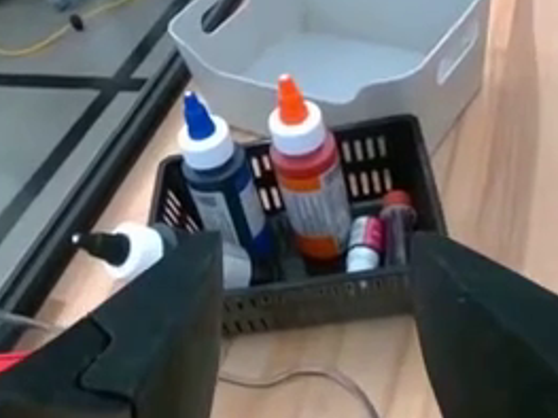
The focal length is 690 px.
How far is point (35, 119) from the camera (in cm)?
218.7
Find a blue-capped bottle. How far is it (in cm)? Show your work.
Location: (217, 170)
Edge pixels: (190, 187), (249, 168)
Size in pixels = √((249 − 190)² + (187 − 168)²) = 62 px
Real size ≈ 3.2 cm
Distance from the camera = focal length × real size / size in pixels = 690 × 3.2 / 62 = 35.6 cm
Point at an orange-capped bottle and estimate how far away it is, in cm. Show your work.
Location: (306, 162)
Edge pixels: (277, 175), (339, 160)
Size in pixels = √((339 − 277)² + (175 − 160)²) = 64 px
Real size ≈ 3.3 cm
Distance from the camera = focal length × real size / size in pixels = 690 × 3.3 / 64 = 35.6 cm
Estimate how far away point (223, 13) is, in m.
0.539
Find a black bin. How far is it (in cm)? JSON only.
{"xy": [306, 293], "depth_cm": 34.3}
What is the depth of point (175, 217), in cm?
39.9
